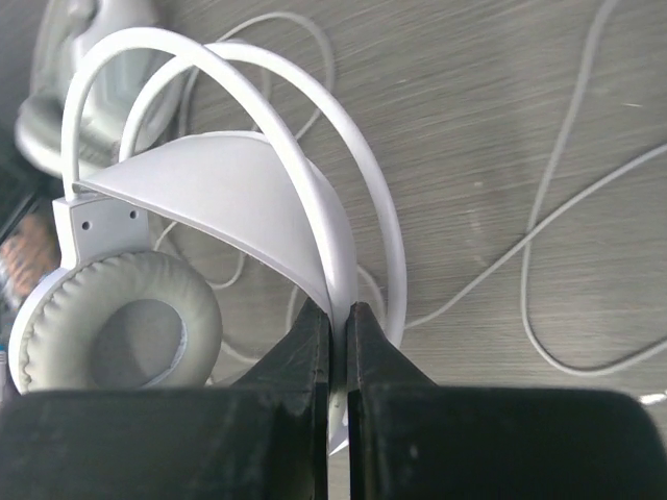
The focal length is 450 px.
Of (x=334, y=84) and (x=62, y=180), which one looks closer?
(x=334, y=84)

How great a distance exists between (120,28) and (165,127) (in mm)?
82

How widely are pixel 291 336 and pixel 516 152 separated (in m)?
0.229

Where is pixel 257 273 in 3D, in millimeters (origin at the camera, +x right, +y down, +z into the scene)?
(-67, 21, 406)

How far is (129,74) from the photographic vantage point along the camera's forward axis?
37.2 centimetres

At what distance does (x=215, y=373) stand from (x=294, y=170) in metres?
0.372

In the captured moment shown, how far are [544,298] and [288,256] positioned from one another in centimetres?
21.3

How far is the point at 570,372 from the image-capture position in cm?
27.4

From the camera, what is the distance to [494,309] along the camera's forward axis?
0.976 feet

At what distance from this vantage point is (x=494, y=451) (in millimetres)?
31

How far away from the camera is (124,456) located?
0.031 m

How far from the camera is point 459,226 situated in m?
0.305

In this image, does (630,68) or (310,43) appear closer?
(630,68)

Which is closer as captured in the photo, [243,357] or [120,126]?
[120,126]

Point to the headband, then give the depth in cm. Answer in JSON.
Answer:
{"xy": [216, 188], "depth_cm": 14.0}

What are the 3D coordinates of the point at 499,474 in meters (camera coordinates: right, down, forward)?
(0.011, 0.015, 0.030)

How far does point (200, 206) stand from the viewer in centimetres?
13.7

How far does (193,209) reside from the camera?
0.447ft
